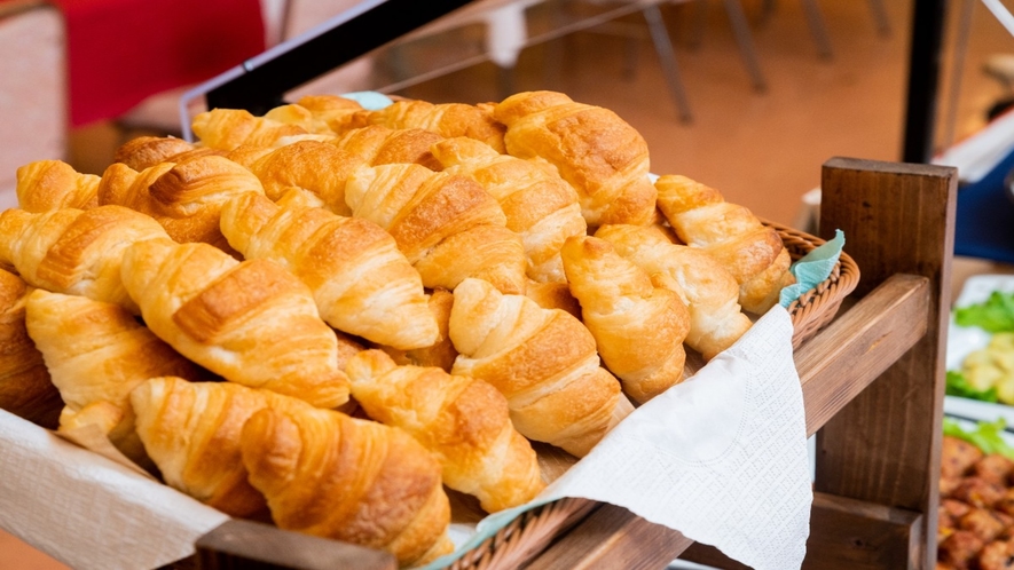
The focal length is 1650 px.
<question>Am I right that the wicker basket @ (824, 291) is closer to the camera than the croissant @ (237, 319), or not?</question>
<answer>No</answer>
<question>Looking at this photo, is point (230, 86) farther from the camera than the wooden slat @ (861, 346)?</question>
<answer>Yes</answer>
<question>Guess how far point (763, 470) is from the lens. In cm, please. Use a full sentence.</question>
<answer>The distance from the camera to point (763, 470) is 78.1 cm.</answer>
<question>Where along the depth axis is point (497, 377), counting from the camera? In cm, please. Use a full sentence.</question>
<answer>Point (497, 377) sits 74.3 cm from the camera.</answer>
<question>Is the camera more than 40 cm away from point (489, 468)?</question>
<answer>Yes</answer>
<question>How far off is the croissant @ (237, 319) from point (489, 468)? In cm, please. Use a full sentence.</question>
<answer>From point (489, 468) to the croissant @ (237, 319) it is 12.5 cm.</answer>
